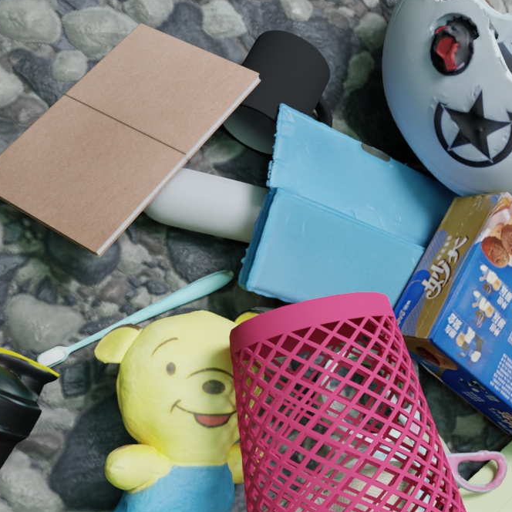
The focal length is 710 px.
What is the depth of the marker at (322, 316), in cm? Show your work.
Edge pixels: (234, 329), (386, 301)
Physical size across the line of sight: about 14.6 cm
Apparent size = sqrt((386 - 234)^2 + (329 - 301)^2) = 155 px
Distance from the camera = focal length * physical size / apparent size = 710 * 14.6 / 155 = 66.9 cm
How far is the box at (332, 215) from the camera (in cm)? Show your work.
Edge pixels: (278, 110), (454, 198)
Physical size across the line of sight: about 17.8 cm
Apparent size = sqrt((454 - 278)^2 + (198 - 110)^2) = 197 px
Distance from the camera = focal length * physical size / apparent size = 710 * 17.8 / 197 = 64.2 cm
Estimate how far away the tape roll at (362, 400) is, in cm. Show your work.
Edge pixels: (320, 384), (407, 419)
Physical size across the line of sight: about 8.7 cm
Apparent size = sqrt((407 - 320)^2 + (419 - 384)^2) = 94 px
Distance from the camera = focal length * physical size / apparent size = 710 * 8.7 / 94 = 65.7 cm
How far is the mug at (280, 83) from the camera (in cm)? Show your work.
Edge pixels: (270, 30), (270, 155)
Physical size across the line of sight: about 11.8 cm
Apparent size = 155 - 30 = 125 px
Distance from the camera = focal length * physical size / apparent size = 710 * 11.8 / 125 = 67.0 cm
